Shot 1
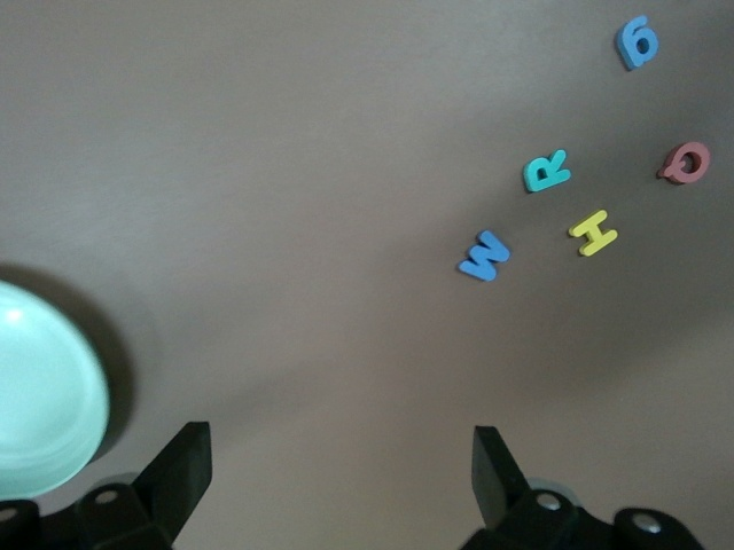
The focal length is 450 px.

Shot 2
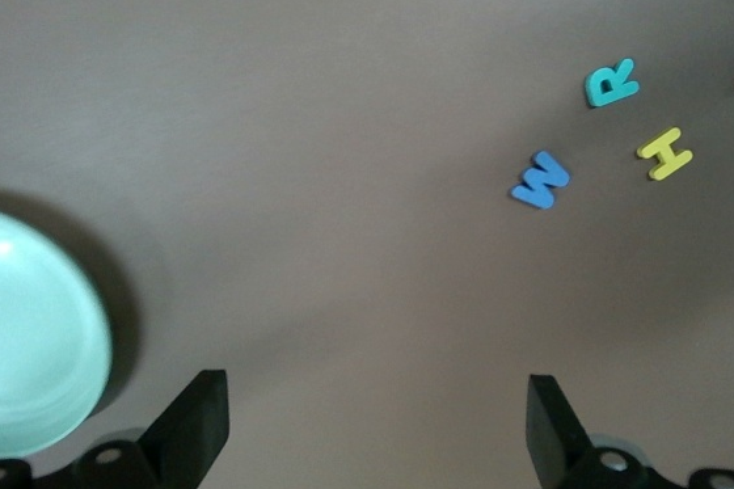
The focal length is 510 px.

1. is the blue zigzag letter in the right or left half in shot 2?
right
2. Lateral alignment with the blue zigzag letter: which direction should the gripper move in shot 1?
right
